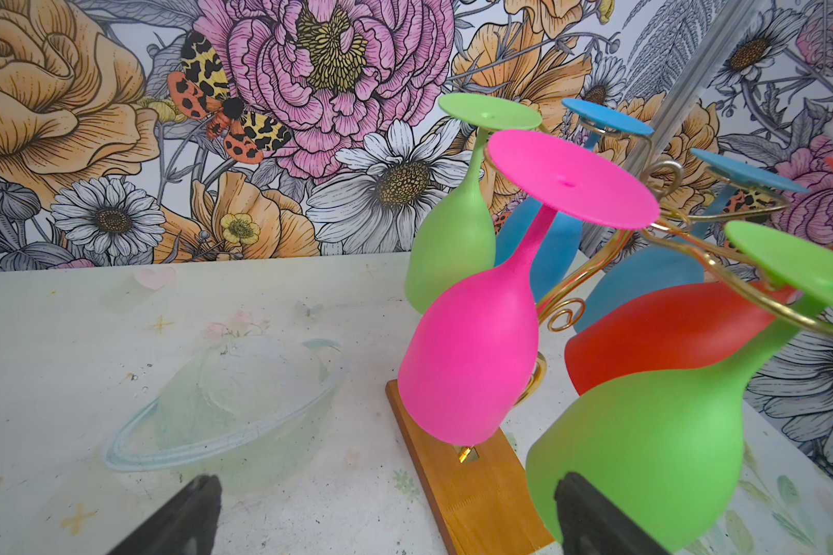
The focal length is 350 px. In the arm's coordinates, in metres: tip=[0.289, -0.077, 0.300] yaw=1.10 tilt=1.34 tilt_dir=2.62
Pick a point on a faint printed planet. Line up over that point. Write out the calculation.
Faint printed planet: at (234, 420)
Where the gripper would land: below the image
Gap right in the image ~ -0.117 m
Gap up in the image ~ 0.182 m
Image right, in the arm's axes = (cos(yaw), sin(yaw)) = (cos(1.10), sin(1.10)) = (0.454, 0.891)
Image up, in the arm's axes = (-sin(yaw), cos(yaw)) = (-0.891, 0.454)
Move = gap right * image right + gap up * image up = -0.117 * (0.454, 0.891) + 0.182 * (-0.891, 0.454) = (-0.215, -0.022) m
Target = tip + move = (0.289, -0.077) + (-0.215, -0.022) = (0.074, -0.099) m
Distance to move = sqrt((-0.215)**2 + (-0.022)**2) = 0.216 m
Lined up to begin with (within 0.02 m)? 0.216 >= 0.02, so no
